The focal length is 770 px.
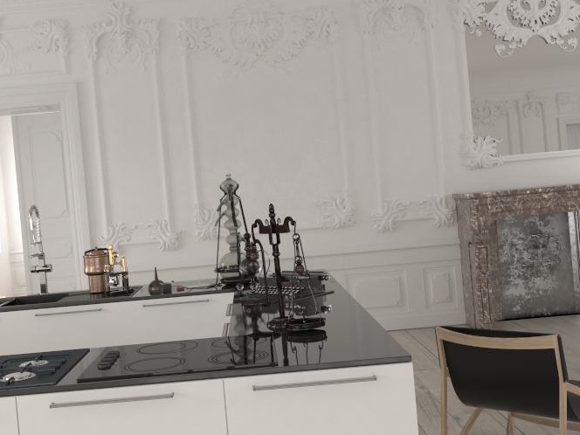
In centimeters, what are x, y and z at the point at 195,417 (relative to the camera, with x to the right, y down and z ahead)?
(-29, 61, 234)

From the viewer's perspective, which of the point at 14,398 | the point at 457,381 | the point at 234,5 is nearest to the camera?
the point at 14,398

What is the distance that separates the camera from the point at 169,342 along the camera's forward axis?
9.35 ft

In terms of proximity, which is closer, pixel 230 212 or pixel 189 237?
pixel 230 212

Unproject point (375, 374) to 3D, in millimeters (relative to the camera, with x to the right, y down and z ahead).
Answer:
(256, 474, 2367)

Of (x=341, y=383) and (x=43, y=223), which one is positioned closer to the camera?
(x=341, y=383)

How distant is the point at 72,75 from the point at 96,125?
530 millimetres

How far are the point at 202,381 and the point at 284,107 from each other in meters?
5.18

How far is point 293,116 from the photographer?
7.29 metres

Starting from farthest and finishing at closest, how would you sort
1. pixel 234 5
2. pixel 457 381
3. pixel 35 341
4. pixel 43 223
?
pixel 43 223 > pixel 234 5 > pixel 35 341 > pixel 457 381

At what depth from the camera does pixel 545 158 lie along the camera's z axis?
7407 millimetres

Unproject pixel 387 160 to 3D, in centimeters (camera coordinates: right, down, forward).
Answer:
(92, -54, 735)

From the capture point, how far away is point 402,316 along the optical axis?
739 centimetres

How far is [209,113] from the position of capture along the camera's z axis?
7.25 meters

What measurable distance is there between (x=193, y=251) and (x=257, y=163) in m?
1.02

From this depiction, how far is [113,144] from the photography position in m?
7.21

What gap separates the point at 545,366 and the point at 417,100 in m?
4.54

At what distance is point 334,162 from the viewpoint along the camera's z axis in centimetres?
733

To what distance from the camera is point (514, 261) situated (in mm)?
7558

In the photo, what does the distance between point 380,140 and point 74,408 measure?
540cm

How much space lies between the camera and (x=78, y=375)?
245 centimetres

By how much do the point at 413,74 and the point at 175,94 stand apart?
226 cm

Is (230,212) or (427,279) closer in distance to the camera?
(230,212)
